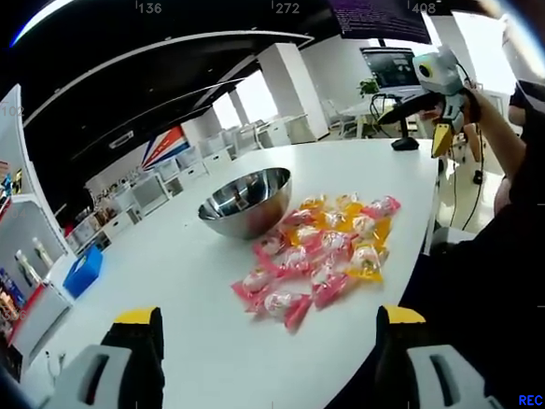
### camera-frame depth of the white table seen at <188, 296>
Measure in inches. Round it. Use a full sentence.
Along the camera's viewing axis, the white table seen at <188, 296> is 12 inches out.

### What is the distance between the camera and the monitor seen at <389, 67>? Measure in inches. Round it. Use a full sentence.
The estimated depth of the monitor seen at <389, 67> from the camera is 24 inches.

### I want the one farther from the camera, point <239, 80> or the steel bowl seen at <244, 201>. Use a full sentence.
Between point <239, 80> and the steel bowl seen at <244, 201>, the more distant from the lens is point <239, 80>.

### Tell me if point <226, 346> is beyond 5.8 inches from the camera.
Yes

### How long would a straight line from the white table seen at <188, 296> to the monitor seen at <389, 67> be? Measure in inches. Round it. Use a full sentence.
Going straight from the white table seen at <188, 296> to the monitor seen at <389, 67> covers 43 inches.

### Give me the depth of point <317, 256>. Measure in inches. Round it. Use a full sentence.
Point <317, 256> sits 11 inches from the camera.

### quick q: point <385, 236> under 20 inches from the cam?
Yes

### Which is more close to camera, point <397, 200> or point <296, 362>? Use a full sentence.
Between point <397, 200> and point <296, 362>, the one closer to the camera is point <296, 362>.

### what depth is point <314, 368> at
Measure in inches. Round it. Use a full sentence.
Judging by eye, point <314, 368> is 5 inches from the camera.

